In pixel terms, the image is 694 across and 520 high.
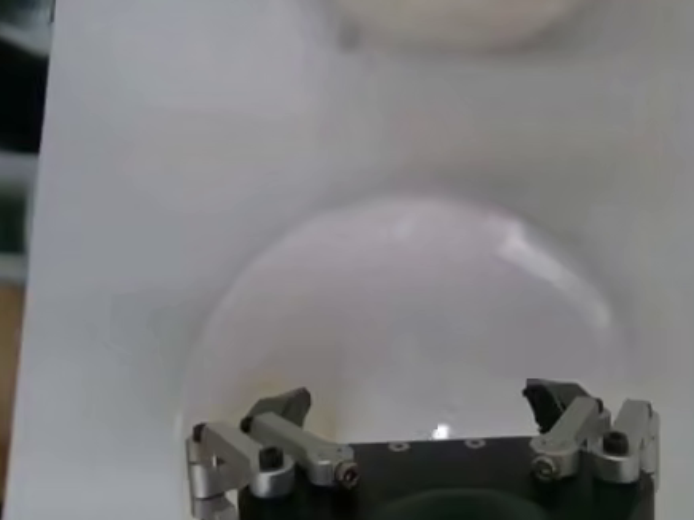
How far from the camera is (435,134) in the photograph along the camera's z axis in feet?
1.291

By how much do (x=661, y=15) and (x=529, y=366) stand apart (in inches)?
11.93

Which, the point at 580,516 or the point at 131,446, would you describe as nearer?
the point at 580,516

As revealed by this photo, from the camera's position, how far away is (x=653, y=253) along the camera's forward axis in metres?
0.383

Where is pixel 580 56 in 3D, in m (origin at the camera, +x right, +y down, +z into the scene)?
(0.184, -0.160, 0.401)

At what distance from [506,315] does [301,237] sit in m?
0.157

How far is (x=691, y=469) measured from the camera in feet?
1.200

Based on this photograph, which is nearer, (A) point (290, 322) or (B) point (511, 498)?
(B) point (511, 498)

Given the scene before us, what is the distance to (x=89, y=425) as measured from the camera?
14.49 inches

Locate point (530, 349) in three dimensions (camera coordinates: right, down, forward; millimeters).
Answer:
(135, 65, 372)

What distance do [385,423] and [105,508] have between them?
0.197 m

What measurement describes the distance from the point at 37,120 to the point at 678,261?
3.024ft

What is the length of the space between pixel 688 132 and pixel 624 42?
88 millimetres

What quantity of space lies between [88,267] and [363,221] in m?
0.195

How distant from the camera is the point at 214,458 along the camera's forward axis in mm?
179

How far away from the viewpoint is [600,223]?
1.266 feet

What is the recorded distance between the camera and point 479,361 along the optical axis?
0.371 metres

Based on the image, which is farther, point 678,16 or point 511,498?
point 678,16

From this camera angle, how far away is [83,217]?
1.264ft

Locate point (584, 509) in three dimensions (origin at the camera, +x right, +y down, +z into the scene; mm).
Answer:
(61, 65, 128)

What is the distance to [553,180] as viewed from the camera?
15.34 inches
